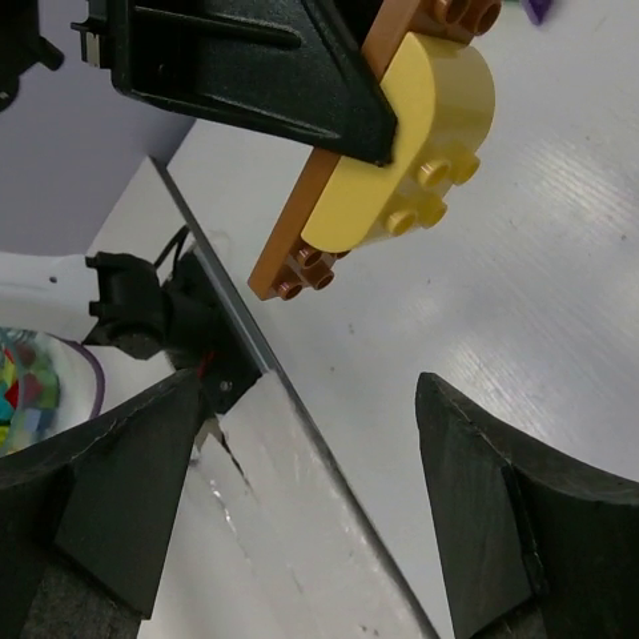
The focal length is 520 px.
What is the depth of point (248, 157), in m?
0.595
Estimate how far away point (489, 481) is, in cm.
8.0
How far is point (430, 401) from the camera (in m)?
0.126
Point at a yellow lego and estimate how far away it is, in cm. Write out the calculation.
Pixel: (437, 83)
Edges: (368, 241), (470, 47)
Size in the image = sqrt((470 - 368)^2 + (241 - 47)^2) = 219 px
Actual size: about 5.5 cm
Distance from the camera = focal length * actual size / size in the image = 520 * 5.5 / 219 = 13.1 cm
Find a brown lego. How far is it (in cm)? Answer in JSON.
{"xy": [289, 266], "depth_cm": 17.0}
